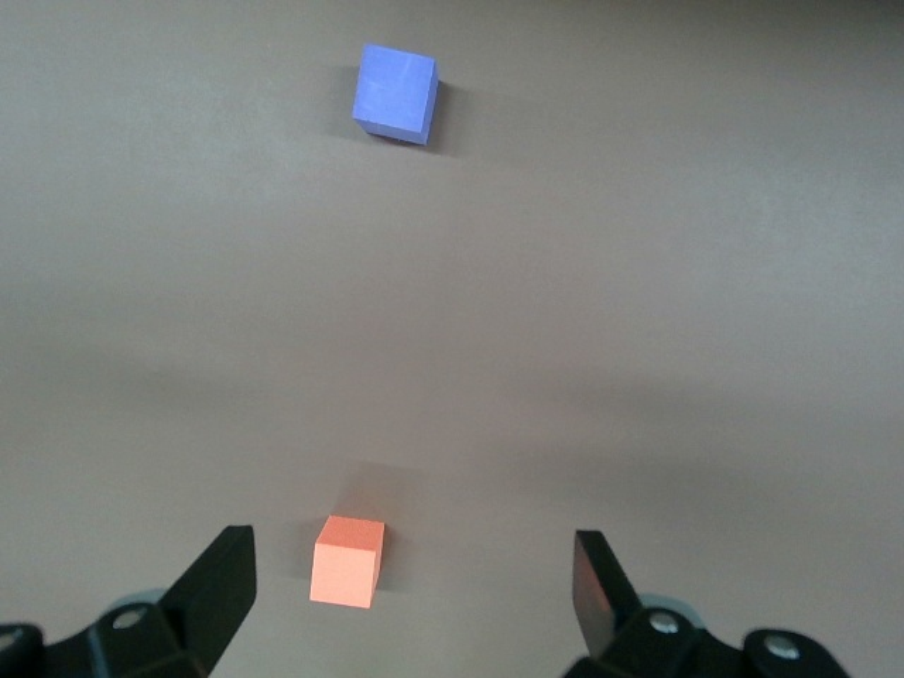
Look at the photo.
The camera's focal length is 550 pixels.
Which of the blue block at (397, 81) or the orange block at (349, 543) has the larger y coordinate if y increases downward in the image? The orange block.
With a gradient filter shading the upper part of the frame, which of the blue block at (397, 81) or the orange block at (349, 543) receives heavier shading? The blue block.
